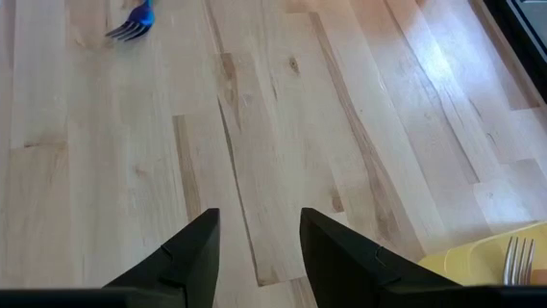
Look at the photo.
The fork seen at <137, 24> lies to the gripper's left.
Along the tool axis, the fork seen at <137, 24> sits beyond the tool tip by 0.242 meters.
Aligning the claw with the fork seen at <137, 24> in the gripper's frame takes 0.110 meters left and 0.084 meters up.
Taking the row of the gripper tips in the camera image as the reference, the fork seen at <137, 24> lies above it.
